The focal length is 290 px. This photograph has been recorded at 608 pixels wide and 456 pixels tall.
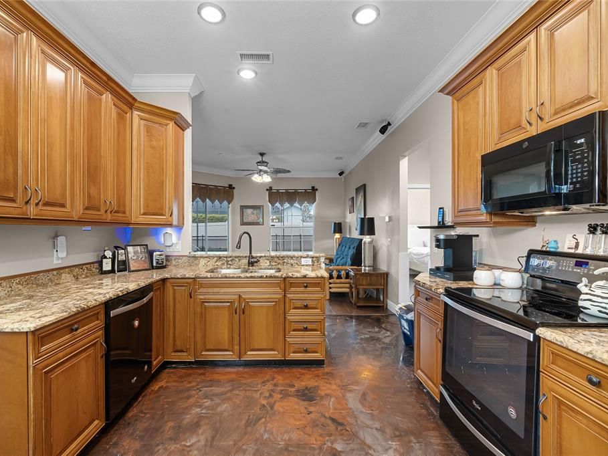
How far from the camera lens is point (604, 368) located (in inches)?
40.1

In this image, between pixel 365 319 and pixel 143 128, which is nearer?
pixel 143 128

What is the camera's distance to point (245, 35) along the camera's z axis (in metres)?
2.40

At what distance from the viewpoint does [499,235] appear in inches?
95.3

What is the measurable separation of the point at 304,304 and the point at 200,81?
2596 millimetres

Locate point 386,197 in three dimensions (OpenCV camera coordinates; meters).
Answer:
(1.32, -0.49, 4.81)

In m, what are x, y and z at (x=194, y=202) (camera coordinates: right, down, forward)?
(-2.77, -0.64, 7.29)

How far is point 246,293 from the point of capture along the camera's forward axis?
2.77 m

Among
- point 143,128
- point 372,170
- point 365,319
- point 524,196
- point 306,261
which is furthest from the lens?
point 372,170

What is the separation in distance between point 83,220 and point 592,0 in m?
3.14

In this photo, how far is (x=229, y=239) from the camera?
25.4 ft

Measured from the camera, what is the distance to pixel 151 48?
8.42 ft

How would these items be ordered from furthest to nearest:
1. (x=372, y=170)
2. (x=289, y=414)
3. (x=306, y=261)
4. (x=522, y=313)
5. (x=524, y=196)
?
(x=372, y=170), (x=306, y=261), (x=289, y=414), (x=524, y=196), (x=522, y=313)

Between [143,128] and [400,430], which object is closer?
[400,430]

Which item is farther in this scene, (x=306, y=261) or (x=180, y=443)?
(x=306, y=261)

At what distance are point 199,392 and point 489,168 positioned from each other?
2.74 metres

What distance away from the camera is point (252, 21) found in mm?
2228

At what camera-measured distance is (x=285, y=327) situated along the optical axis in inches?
110

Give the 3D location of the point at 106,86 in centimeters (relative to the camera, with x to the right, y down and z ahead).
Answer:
(-158, -113, 229)

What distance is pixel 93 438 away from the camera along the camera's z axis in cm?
175

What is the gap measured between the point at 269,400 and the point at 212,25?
2.96 m

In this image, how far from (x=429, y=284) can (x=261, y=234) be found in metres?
6.24

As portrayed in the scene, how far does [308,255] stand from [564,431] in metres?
2.51
